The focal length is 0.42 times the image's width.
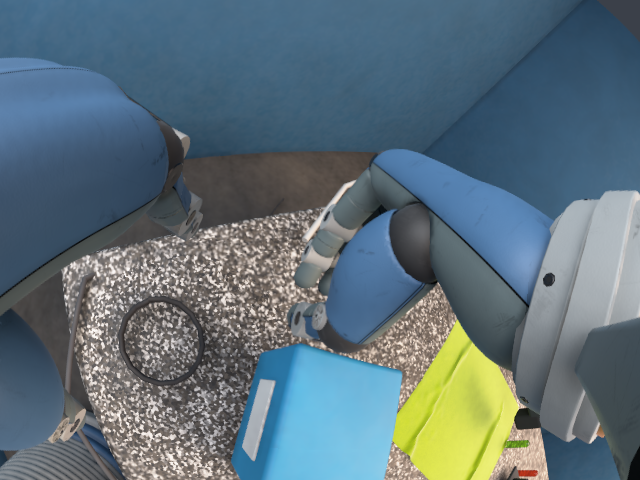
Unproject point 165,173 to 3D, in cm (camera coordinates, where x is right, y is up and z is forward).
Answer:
(-5.0, 2.1, 7.5)

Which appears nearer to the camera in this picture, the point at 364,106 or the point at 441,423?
the point at 441,423

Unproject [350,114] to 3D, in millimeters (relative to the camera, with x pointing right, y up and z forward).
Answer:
(201, 826, 1622)

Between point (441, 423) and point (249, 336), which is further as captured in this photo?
point (441, 423)

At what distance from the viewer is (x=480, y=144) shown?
6.861ft

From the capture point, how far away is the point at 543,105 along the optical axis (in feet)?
4.878

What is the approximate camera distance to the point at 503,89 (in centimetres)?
173.6

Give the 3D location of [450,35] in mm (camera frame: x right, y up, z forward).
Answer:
(789, 1237, 1147)

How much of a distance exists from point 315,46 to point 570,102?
2082 millimetres

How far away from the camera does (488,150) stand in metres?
2.042

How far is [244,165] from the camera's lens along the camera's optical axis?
4.998 feet

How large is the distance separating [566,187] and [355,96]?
187.2 centimetres

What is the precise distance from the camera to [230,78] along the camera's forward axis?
1010 mm

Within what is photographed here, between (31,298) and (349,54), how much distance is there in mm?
1926

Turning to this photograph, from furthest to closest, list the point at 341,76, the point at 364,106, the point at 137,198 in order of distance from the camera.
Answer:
the point at 364,106 > the point at 341,76 > the point at 137,198

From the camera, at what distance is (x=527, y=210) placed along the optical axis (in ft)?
0.247

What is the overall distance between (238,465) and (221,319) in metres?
0.219

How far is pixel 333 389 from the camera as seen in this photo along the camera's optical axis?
9.87 inches

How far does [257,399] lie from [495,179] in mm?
2566

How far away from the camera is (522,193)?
6.126 ft

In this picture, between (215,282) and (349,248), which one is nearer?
(349,248)

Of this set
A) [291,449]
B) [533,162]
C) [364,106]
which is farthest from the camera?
[533,162]

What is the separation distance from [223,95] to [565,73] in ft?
8.429
